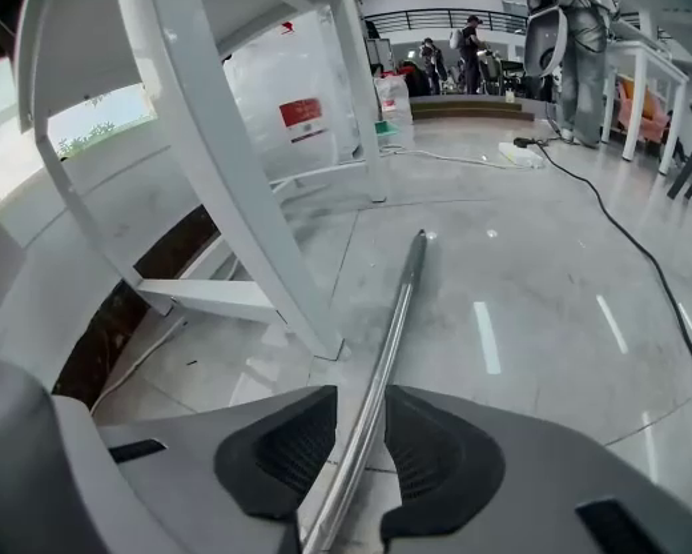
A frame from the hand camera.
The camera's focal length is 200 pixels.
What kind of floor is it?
It is a shiny, pale grey floor with reflections of lights on it.
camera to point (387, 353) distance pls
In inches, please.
6.4
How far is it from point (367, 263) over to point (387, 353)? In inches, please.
5.3
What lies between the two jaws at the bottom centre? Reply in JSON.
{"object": "long shiny metal rod"}
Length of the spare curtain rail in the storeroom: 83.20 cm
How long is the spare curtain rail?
The spare curtain rail is 83.20 cm long.
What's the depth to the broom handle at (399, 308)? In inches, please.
7.4
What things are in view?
In view are a gripper, a metal rod, white tables, cables, a white container with a red label, and some people.
